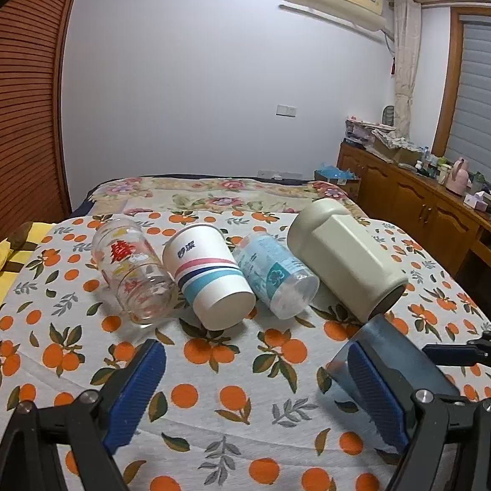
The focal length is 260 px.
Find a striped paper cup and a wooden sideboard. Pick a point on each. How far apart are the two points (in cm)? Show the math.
Striped paper cup: at (201, 263), depth ≈ 22.0 cm
Wooden sideboard: at (449, 228), depth ≈ 118.7 cm
Difference across the image ≈ 117.3 cm
Depth difference = 118.7 − 22.0 = 96.7 cm
Distance = √(difference across the image² + depth difference²) = √(117.3² + 96.7²) = 152.0 cm
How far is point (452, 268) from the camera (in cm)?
118.4
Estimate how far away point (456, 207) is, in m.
1.117
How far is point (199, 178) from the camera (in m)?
1.375
